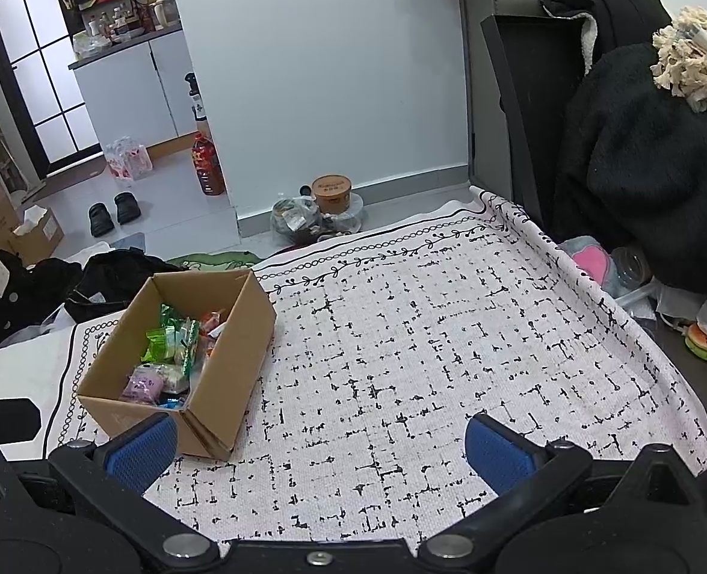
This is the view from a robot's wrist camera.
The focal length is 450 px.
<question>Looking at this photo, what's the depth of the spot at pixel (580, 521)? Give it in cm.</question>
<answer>5.6</answer>
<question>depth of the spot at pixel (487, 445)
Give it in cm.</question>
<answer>10.9</answer>
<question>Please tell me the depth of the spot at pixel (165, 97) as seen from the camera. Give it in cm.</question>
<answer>227.2</answer>
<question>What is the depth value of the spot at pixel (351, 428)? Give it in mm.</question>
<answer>431</answer>
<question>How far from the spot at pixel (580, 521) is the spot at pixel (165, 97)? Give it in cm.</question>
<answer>272.8</answer>
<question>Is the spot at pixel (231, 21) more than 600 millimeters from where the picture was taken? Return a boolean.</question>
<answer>true</answer>
